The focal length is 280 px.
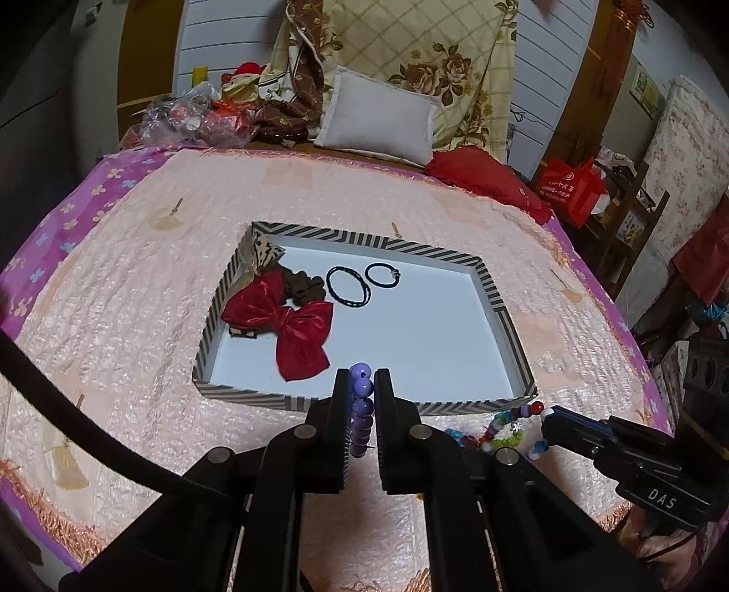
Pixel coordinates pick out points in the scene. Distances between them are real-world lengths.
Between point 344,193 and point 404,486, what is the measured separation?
20.56 inches

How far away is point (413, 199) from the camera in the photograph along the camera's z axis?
561 millimetres

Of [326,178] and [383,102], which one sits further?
[383,102]

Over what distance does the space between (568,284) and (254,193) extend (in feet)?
2.234

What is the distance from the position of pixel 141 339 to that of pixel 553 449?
1.560ft

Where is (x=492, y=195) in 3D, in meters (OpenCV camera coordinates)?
(0.362, -0.311, 0.691)

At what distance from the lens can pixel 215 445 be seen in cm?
18.5

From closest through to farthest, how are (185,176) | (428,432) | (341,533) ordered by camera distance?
1. (428,432)
2. (341,533)
3. (185,176)

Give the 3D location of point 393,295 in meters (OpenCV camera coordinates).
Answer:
(0.036, -0.013, 0.344)

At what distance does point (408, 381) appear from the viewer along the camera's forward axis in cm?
27.0

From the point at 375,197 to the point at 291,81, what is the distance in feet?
2.060

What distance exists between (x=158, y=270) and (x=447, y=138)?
3.530ft

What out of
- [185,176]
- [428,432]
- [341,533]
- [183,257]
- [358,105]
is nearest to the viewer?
[428,432]

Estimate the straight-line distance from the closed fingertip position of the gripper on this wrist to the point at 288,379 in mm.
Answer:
132

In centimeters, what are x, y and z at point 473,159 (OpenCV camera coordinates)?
(34.9, -47.3, 76.7)

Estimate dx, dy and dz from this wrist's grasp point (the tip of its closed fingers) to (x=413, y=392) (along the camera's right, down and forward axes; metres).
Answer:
(0.048, 0.050, 0.132)

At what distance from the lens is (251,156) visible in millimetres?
562

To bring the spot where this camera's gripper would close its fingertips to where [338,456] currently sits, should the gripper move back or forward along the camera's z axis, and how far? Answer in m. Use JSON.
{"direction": "back", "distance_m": 0.058}

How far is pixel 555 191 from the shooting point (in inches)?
40.31

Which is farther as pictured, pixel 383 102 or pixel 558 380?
pixel 383 102

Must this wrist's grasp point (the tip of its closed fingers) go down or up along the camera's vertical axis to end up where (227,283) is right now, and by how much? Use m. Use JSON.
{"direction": "up", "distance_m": 0.057}

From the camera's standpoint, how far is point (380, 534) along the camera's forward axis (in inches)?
6.54

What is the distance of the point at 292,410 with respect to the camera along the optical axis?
0.224 meters

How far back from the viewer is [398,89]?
82.3 centimetres

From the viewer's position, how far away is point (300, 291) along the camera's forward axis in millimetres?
283

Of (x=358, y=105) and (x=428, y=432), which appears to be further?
(x=358, y=105)

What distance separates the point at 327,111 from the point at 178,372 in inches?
36.80
